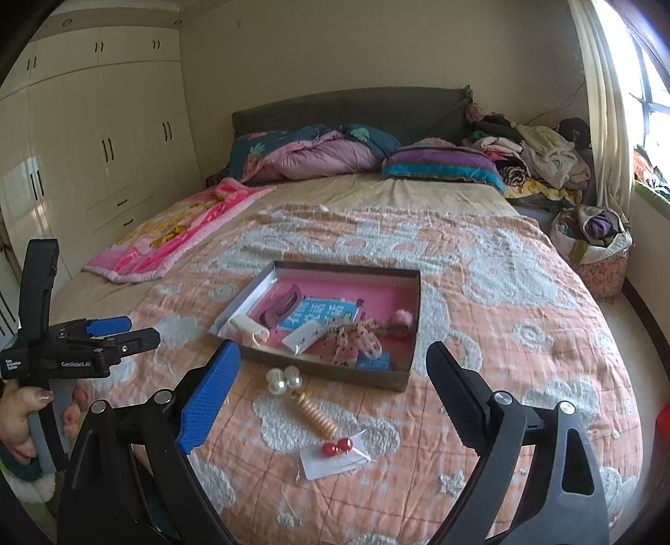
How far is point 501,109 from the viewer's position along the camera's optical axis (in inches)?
58.69

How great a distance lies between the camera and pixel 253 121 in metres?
2.00

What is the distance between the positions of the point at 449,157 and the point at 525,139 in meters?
0.85

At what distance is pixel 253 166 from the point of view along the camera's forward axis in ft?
4.33

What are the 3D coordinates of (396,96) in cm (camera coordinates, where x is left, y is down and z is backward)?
(-50.5, -142.7, -164.7)

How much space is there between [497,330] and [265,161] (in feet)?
4.42

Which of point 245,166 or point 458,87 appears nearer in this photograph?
point 245,166

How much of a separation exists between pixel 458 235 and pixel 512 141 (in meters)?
1.28

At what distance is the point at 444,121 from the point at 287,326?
6.510ft

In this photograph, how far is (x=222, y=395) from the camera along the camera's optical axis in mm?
89

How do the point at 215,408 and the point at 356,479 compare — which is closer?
the point at 215,408

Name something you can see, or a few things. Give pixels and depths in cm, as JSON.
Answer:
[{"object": "red earrings", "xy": [337, 447], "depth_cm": 22.5}]

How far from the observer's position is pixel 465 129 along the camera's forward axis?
5.168 feet

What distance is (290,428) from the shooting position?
265mm

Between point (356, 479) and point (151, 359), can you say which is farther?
point (151, 359)

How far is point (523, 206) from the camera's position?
1.24 meters

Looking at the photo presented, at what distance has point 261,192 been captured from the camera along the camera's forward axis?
4.070ft

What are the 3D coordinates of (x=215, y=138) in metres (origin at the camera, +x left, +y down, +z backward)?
(1.301, -1.505, -2.331)
